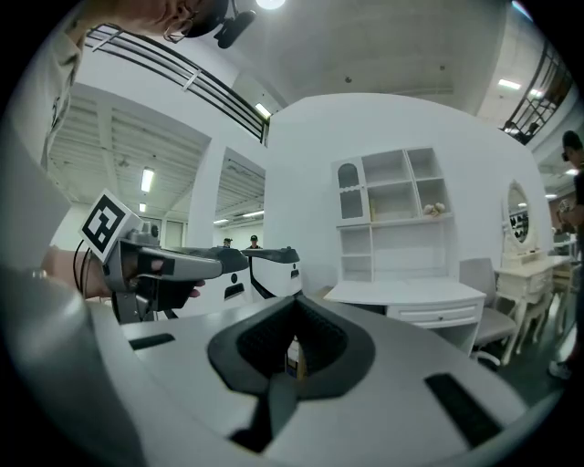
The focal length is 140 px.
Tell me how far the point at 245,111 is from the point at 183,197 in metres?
2.694

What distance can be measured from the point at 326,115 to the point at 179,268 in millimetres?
2333

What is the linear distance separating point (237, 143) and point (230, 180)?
49.57 inches

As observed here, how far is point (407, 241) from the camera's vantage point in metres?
1.040

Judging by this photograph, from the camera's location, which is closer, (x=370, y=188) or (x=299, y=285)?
(x=370, y=188)

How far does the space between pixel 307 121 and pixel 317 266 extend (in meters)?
2.080

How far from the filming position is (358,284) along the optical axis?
1.053 metres

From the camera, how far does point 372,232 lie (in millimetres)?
1211

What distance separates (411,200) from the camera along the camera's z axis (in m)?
0.942

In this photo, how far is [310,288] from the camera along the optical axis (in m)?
1.461

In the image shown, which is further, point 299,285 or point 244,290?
point 299,285

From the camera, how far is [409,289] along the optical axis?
0.745 meters

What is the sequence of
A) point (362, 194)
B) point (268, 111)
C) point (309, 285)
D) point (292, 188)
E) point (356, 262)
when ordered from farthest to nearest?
point (268, 111)
point (292, 188)
point (309, 285)
point (356, 262)
point (362, 194)

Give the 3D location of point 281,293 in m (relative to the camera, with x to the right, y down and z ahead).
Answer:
(-0.106, 0.484, 1.026)

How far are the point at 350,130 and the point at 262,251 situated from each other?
1712 millimetres

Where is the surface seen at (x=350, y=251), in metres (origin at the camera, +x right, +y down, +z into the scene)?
(0.548, 0.193, 1.293)

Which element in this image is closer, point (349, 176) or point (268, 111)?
point (349, 176)

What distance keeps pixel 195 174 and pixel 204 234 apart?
1.822 meters

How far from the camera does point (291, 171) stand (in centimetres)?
179.5

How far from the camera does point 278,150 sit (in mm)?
1999

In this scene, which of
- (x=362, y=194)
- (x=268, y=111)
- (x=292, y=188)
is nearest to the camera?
(x=362, y=194)

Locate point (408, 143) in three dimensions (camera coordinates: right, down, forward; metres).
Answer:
(1.185, -0.922, 1.051)

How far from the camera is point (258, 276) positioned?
3.443ft
